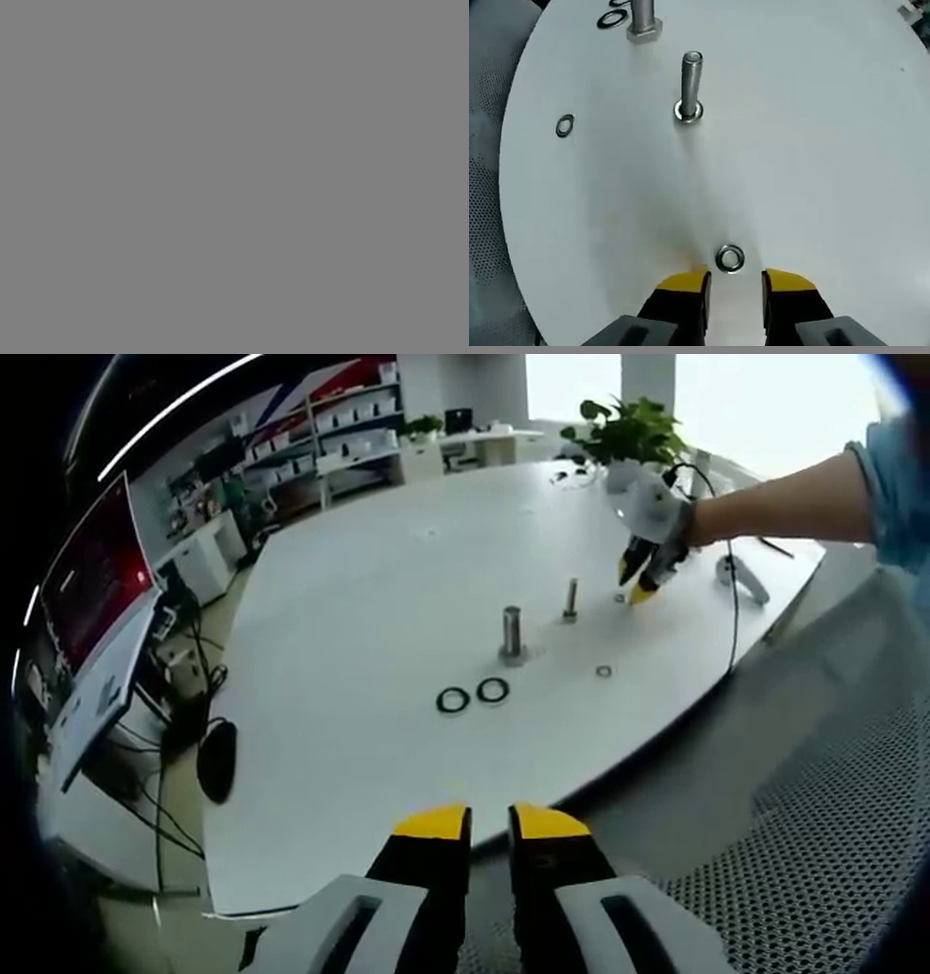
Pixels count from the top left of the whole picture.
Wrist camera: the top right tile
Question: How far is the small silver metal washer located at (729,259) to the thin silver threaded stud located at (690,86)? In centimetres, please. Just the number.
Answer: 10.8

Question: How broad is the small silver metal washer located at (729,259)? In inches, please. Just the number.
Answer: 0.8

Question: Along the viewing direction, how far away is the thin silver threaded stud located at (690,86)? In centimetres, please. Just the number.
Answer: 10.1

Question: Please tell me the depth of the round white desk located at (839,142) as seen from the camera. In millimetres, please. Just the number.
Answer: 164

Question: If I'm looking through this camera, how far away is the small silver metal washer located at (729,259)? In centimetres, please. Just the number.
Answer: 12.9

